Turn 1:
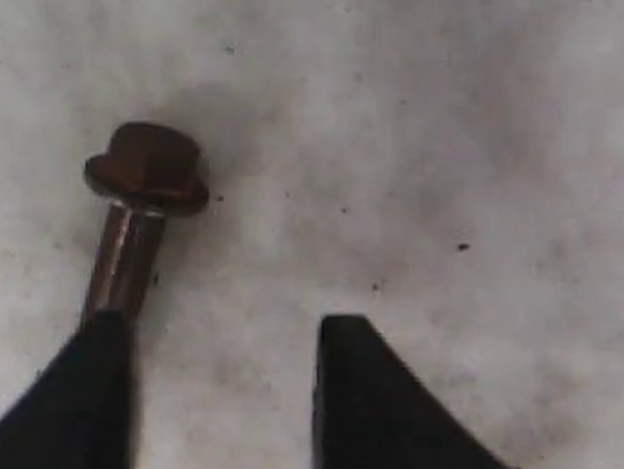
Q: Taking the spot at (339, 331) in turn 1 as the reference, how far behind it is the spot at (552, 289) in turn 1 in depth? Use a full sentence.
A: The range offset of the spot at (552, 289) in turn 1 beyond the spot at (339, 331) in turn 1 is 1.4 inches.
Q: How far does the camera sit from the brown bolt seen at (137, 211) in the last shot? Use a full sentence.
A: From the lens, the brown bolt seen at (137, 211) in the last shot is about 5.5 inches away.
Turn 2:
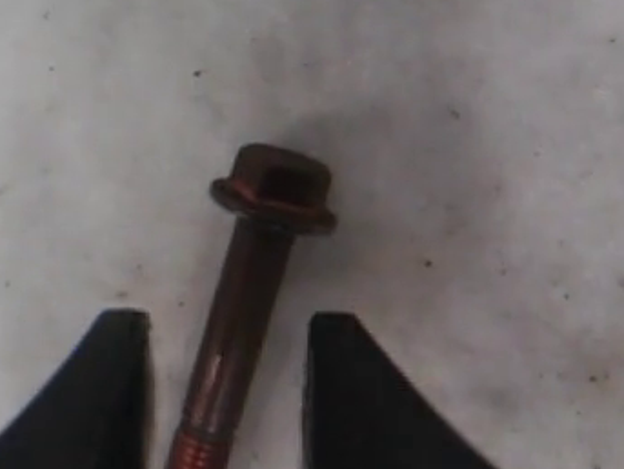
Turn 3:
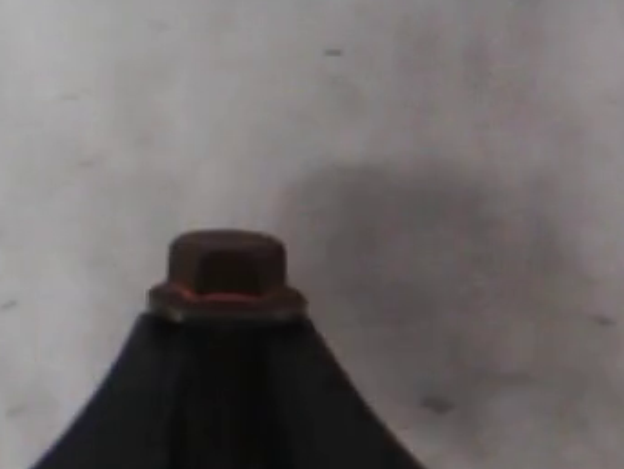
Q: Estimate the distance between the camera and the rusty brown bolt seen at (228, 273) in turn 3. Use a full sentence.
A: The distance from the camera to the rusty brown bolt seen at (228, 273) in turn 3 is 4.4 inches.
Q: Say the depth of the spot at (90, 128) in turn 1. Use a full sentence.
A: The spot at (90, 128) in turn 1 appears at a camera distance of 6.0 inches.
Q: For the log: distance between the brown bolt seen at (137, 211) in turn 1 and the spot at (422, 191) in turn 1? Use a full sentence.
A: Measured point to point, the brown bolt seen at (137, 211) in turn 1 and the spot at (422, 191) in turn 1 are 1.8 inches apart.
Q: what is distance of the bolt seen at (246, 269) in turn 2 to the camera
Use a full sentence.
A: The z-distance from the camera to the bolt seen at (246, 269) in turn 2 is 5.6 inches.
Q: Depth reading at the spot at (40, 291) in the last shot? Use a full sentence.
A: Along the camera's viewing axis, the spot at (40, 291) in the last shot is 6.1 inches out.
